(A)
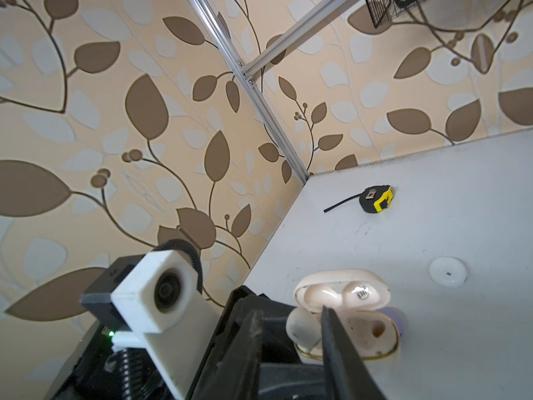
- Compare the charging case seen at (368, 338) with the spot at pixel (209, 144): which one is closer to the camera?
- The charging case seen at (368, 338)
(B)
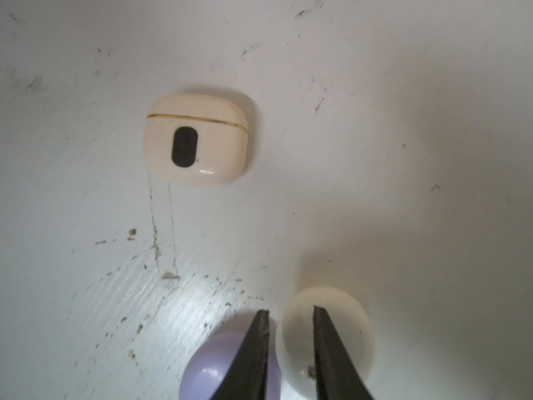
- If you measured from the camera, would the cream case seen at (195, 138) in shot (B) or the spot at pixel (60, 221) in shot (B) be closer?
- The cream case seen at (195, 138) in shot (B)
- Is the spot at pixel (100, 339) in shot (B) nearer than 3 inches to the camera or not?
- No
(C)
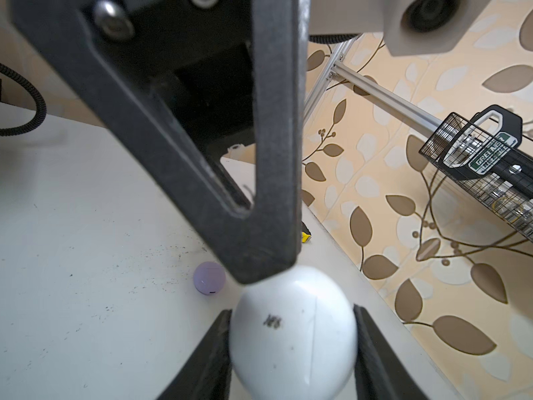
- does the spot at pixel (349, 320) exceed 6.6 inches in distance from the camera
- No
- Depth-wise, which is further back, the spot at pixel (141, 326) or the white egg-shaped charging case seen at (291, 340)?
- The spot at pixel (141, 326)
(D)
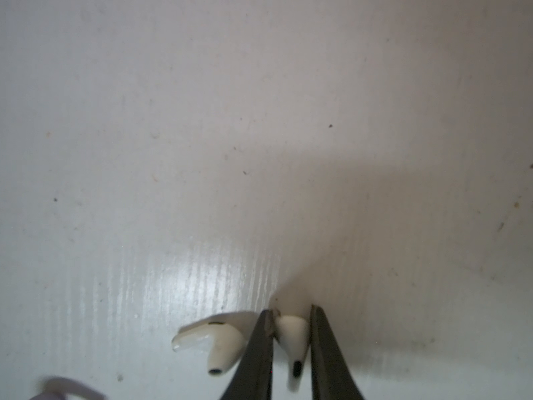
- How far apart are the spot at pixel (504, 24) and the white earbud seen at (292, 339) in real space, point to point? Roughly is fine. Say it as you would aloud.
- Six inches
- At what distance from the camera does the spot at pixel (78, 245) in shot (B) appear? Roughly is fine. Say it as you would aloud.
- Six inches
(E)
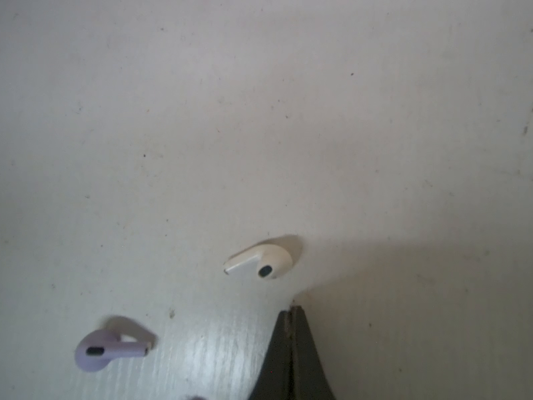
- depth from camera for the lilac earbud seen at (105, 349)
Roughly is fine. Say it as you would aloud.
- Four inches
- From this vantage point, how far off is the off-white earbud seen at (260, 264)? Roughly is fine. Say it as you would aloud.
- Four inches
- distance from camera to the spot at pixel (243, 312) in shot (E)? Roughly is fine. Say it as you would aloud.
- Four inches
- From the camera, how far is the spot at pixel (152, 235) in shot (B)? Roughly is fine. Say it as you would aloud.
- Five inches
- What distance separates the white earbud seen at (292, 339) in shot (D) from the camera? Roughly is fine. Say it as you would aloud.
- Four inches
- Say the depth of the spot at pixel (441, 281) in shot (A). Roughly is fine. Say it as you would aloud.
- Thirteen inches
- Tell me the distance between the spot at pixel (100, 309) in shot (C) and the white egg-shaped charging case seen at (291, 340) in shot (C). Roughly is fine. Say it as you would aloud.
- Eleven inches
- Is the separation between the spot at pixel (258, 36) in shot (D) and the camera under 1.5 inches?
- No
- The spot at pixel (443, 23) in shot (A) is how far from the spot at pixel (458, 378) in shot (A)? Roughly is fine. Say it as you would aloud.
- Twenty-three inches
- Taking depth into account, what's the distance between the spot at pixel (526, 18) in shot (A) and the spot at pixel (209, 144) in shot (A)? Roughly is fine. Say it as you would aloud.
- Twenty-nine inches
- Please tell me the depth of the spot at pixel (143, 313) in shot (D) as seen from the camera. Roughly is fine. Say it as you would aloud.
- Four inches
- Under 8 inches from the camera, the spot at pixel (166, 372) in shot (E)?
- Yes
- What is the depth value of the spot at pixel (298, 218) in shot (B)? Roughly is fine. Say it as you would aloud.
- Five inches
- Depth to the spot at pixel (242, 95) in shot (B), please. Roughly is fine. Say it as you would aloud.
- Five inches
